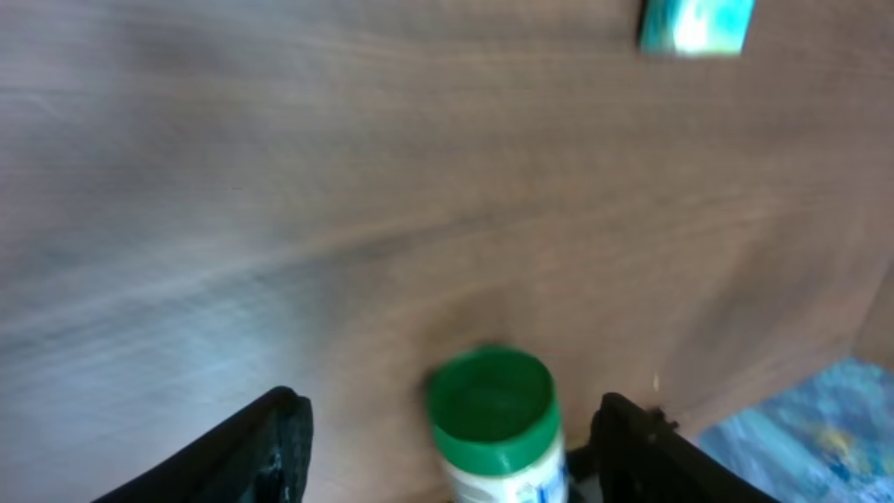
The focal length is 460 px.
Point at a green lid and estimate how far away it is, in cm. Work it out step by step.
Pixel: (495, 418)
Endpoints: (478, 350), (509, 472)
Size in pixels = sqrt((509 - 478)^2 + (472 - 350)^2) = 126 px
Physical size: about 6.5 cm
Depth = focal length * physical size / size in pixels = 460 * 6.5 / 126 = 23.7 cm
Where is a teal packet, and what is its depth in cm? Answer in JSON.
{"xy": [690, 27], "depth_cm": 21.6}
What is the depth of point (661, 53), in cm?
24.6
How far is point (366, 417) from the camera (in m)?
0.238
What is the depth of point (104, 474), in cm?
18.2
